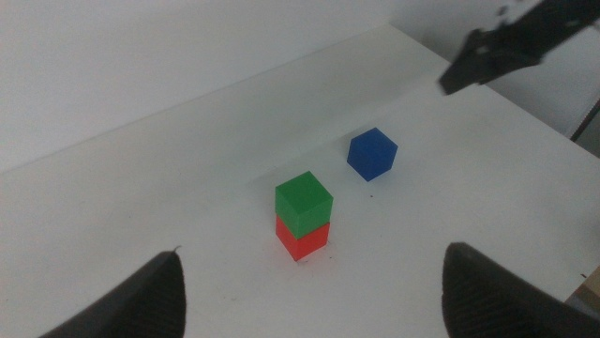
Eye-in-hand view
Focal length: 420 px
- fingertips to the green cube, forward component along the approach axis only? Measure in centimeters.
= 34.1
